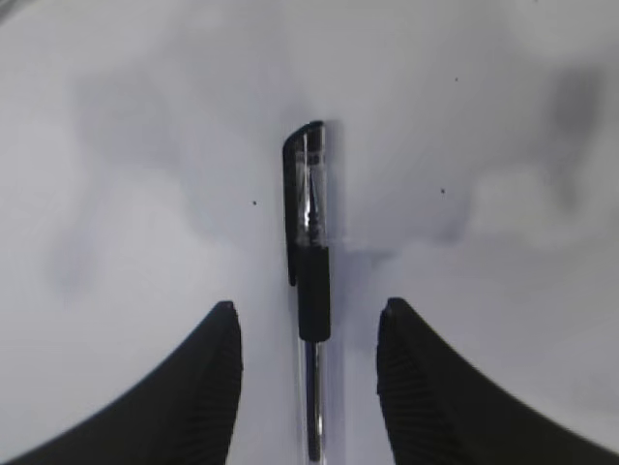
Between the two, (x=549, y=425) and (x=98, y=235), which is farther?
(x=98, y=235)

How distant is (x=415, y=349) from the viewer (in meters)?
0.091

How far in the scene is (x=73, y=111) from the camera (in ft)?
0.471

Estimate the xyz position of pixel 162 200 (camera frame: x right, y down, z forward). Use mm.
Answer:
(-47, -5, 149)

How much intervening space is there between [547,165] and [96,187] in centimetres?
13.9

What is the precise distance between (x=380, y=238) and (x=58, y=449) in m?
0.107

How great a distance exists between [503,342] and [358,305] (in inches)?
1.97

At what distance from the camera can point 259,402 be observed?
165 millimetres

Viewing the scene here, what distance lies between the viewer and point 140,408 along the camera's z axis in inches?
2.89

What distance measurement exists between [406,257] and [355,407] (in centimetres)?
5.7

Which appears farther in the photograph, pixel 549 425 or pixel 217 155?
pixel 217 155

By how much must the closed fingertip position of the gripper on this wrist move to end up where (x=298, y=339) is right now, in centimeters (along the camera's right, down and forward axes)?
(-0.3, 1.6, 3.8)

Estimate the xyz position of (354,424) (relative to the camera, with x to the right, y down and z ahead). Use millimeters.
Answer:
(15, 73, 167)

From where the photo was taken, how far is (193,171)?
0.147 metres

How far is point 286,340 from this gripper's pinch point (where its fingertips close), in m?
0.043

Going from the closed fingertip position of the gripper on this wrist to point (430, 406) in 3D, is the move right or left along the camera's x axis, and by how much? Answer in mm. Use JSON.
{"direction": "right", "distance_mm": 20}

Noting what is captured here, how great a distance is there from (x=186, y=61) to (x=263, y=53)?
2.3 centimetres

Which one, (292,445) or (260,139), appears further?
(292,445)

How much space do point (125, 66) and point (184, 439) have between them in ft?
0.361

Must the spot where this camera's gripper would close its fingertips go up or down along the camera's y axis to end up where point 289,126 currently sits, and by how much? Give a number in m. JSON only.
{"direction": "up", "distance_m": 0.052}

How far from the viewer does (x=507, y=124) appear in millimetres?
144

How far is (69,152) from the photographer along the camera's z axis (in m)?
0.146

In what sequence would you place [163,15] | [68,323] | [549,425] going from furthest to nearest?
1. [68,323]
2. [163,15]
3. [549,425]

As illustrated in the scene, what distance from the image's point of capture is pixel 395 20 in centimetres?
13.8

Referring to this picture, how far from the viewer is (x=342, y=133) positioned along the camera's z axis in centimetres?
14.4

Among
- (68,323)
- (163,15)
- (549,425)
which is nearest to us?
(549,425)

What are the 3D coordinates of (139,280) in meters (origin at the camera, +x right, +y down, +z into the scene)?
(-0.056, 0.021, 0.155)
